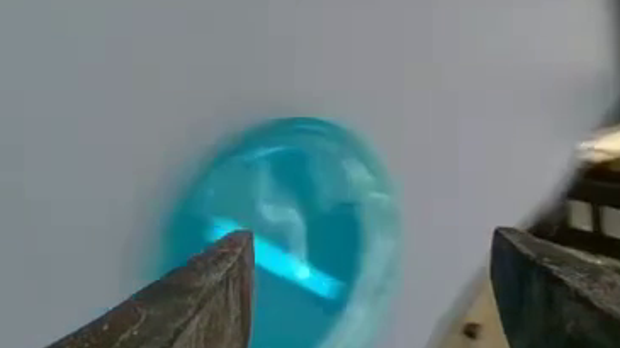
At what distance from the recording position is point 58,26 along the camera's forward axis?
0.202 metres

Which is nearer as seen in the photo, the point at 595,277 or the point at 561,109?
the point at 595,277

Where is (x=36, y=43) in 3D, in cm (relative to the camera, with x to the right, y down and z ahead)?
(-9.8, -4.7, 19.9)

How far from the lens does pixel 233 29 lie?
0.822 feet

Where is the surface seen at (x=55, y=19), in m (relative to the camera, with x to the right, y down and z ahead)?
(-0.093, -0.057, 0.201)

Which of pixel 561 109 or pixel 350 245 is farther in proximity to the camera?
pixel 561 109

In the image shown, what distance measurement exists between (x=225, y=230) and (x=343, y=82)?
0.340 ft

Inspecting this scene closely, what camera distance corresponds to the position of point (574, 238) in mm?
739

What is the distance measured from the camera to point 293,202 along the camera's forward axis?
291 mm

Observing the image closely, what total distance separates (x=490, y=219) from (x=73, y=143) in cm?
32.1

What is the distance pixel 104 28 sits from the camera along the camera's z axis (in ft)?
0.699

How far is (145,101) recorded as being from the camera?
22.9cm

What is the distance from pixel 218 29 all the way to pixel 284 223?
0.342ft

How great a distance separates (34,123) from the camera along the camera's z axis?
20.3 centimetres

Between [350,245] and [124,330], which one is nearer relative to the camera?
[124,330]

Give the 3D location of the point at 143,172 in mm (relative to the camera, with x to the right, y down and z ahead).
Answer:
(-70, -1, 234)

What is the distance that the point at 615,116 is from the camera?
564 mm

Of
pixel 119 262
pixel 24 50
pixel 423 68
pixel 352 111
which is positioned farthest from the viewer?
pixel 423 68

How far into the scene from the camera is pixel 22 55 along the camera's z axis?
196 mm

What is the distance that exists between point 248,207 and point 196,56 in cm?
7.8

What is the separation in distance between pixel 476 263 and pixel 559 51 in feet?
0.655

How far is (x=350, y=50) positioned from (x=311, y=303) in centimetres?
14.2

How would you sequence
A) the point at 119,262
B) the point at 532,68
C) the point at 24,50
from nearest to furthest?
the point at 24,50, the point at 119,262, the point at 532,68
